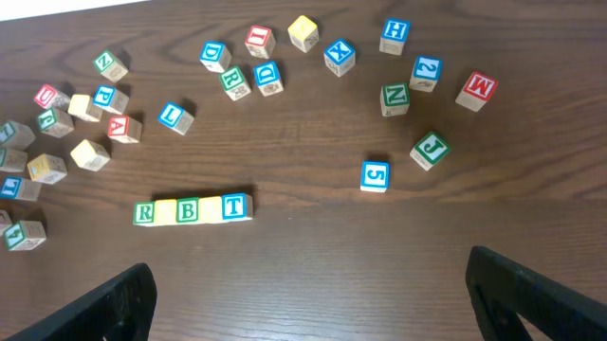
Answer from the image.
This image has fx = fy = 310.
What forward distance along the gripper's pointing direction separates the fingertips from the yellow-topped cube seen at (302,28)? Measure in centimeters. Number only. 39
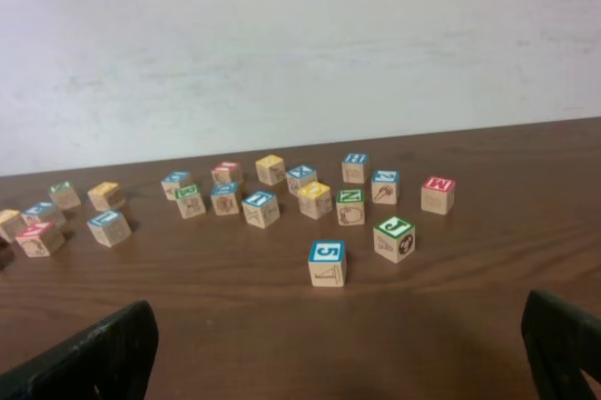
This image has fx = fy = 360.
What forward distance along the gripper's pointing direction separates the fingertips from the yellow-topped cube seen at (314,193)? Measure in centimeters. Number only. 32
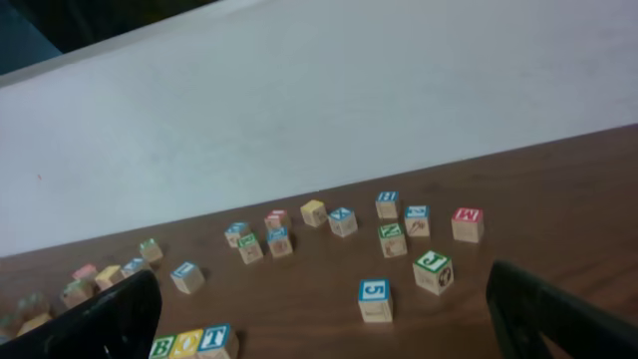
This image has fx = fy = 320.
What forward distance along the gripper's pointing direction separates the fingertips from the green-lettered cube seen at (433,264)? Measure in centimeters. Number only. 20
